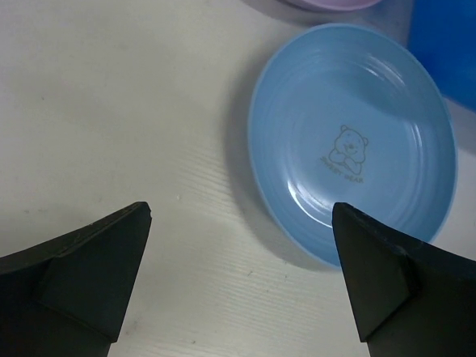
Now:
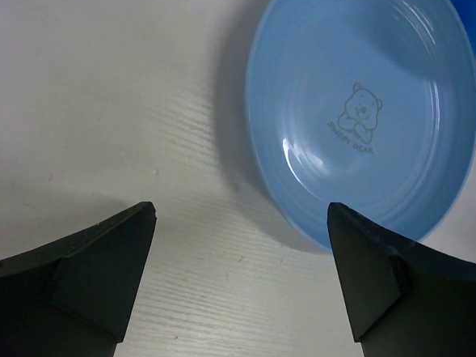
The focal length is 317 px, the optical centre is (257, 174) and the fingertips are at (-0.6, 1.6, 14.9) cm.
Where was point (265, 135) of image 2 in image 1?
[265, 166]
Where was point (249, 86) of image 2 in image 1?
[250, 127]
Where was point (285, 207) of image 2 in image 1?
[286, 227]
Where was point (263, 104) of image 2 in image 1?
[264, 142]
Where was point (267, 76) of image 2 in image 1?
[266, 120]
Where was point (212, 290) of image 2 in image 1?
[223, 299]
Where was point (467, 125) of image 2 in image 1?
[447, 155]
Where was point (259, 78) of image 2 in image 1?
[260, 121]
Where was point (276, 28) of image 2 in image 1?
[272, 83]
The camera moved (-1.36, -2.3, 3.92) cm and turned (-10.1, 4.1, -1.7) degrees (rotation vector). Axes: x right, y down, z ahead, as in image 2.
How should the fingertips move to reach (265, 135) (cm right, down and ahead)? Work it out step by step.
In image 1: (265, 166)
Lens distortion: small
Without the rotation = (265, 166) rotated by (10.1, -4.1, 1.7) degrees = (243, 109)
Disparity in y = 109 - 135 = -26 px
Pixels from centre = 109 - 174 = -65 px
Depth = (focal length × move down - pixels from centre × move ahead) / disparity = (317 × (-2.3) - (-65) × 3.92) / (-26) = (-729.1 - (-254.8)) / (-26) = -474.3 / (-26) = 18.2 cm
Right of the camera = (x - centre x) × depth / focal length = (265 - 257) × 18.2 / 317 = 0.5 cm
Down from the camera = (y - centre y) × depth / focal length = (135 - 174) × 18.2 / 317 = -2.2 cm
From the fingertips = (right, down, depth) - fingertips = (0.5, -2.2, 18.2) - (-0.6, 1.6, 14.9) = (1.1, -3.8, 3.3) cm
If I closed now, would that point be between the fingertips? no
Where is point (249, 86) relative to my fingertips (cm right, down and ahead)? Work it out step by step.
In image 1: (250, 127)
Lens distortion: small
Without the rotation = (250, 127) rotated by (10.1, -4.1, 1.7) degrees = (229, 67)
Disparity in x = 229 - 249 = -20 px
Pixels from centre = 229 - 257 = -28 px
Depth = (focal length × move right - pixels from centre × move ahead) / disparity = (317 × (-1.36) - (-28) × 3.92) / (-20) = (-431.12 - (-109.76)) / (-20) = -321.36 / (-20) = 16.1 cm
Right of the camera = (x - centre x) × depth / focal length = (249 - 257) × 16.1 / 317 = -0.4 cm
Down from the camera = (y - centre y) × depth / focal length = (86 - 174) × 16.1 / 317 = -4.5 cm
From the fingertips = (right, down, depth) - fingertips = (-0.4, -4.5, 16.1) - (-0.6, 1.6, 14.9) = (0.2, -6.1, 1.2) cm
If I closed now, would that point be between the fingertips? no
